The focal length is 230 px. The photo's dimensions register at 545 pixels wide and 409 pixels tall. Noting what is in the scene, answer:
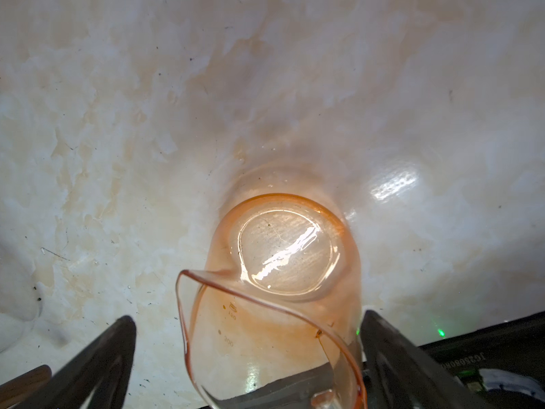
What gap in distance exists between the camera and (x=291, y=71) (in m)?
0.135

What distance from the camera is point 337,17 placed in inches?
4.88

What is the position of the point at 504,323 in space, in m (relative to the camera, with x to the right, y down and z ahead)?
(0.154, 0.075, 0.177)

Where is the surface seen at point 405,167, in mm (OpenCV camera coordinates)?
(79, -21, 147)

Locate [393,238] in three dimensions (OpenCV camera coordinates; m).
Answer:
(0.080, 0.021, 0.164)

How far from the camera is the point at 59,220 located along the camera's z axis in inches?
7.79

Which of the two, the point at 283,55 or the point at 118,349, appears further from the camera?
the point at 283,55

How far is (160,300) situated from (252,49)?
21.4 centimetres

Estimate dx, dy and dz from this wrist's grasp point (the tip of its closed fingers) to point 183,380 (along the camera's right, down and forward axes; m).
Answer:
(-0.088, 0.135, 0.156)

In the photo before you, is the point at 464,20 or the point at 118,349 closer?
the point at 118,349

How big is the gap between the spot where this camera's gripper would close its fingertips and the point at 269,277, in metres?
0.085

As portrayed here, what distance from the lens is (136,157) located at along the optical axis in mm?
166

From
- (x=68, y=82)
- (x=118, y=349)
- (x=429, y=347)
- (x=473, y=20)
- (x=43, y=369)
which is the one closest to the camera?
(x=118, y=349)

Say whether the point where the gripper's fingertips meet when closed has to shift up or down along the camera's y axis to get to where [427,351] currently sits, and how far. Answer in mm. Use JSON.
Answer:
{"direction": "down", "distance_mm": 56}

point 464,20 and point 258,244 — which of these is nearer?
point 464,20

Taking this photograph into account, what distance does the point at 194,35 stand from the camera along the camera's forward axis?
13.3 centimetres

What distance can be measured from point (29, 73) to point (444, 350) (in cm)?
36.9

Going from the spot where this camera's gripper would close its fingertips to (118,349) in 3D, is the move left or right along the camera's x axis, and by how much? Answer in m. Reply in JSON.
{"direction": "left", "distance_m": 0.044}

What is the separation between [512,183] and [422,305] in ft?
0.297

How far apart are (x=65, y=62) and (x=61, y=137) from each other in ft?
0.179

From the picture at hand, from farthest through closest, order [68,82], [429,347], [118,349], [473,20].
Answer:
[429,347], [68,82], [473,20], [118,349]

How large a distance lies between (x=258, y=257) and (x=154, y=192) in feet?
0.314

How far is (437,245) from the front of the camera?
6.40 inches

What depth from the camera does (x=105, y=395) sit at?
7.6 centimetres

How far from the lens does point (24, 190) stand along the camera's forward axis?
7.54 inches

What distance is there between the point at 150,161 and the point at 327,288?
0.528 ft

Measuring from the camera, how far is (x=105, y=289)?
0.220m
